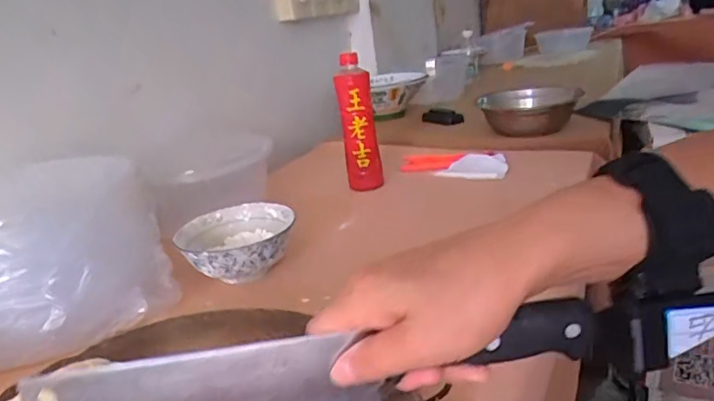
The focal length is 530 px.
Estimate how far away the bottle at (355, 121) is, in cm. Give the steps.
Edges: (346, 51), (367, 191)
True span: about 23.9 cm
Span in pixels = sqrt((367 - 346)^2 + (191 - 51)^2) = 142 px
Distance = focal length * true span / span in pixels = 530 * 23.9 / 142 = 89.2 cm
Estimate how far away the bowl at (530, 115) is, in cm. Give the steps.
Edges: (476, 101), (584, 94)
True span: about 22.1 cm
Span in pixels = sqrt((584 - 476)^2 + (101 - 94)^2) = 108 px
Distance = focal length * true span / span in pixels = 530 * 22.1 / 108 = 108.5 cm
